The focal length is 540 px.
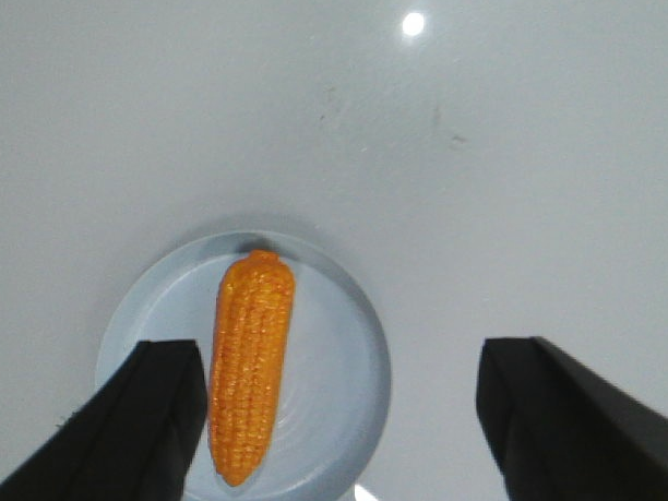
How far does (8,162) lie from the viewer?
366 millimetres

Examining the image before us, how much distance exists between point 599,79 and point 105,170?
1.110 feet

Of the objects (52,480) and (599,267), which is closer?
(52,480)

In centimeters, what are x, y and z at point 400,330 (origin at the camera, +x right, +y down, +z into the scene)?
(4.3, 5.2, 35.2)

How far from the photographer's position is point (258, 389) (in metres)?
0.32

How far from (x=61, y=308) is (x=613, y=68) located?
40.1 cm

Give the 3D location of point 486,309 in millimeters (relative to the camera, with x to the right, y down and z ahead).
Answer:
(99, 38, 352)

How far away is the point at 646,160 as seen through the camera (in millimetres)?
357

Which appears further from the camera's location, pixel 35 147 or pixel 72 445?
pixel 35 147

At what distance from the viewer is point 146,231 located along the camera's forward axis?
1.185 ft

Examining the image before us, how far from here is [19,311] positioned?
359 millimetres

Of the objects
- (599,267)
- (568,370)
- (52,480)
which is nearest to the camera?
(52,480)

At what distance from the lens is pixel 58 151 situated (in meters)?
0.37

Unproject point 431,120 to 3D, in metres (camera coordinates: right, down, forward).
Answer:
(0.066, -0.088, 0.362)

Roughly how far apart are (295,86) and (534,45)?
0.538ft

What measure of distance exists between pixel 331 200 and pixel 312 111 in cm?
6.2

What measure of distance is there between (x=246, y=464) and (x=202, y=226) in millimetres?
152

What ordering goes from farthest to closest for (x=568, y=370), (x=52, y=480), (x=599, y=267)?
(x=599, y=267), (x=568, y=370), (x=52, y=480)

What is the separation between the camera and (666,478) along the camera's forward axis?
0.222 feet

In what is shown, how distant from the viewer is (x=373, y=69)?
1.199ft

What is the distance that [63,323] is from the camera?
1.173 ft

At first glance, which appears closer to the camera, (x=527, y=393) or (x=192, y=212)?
(x=527, y=393)

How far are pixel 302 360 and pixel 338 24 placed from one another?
0.23 m
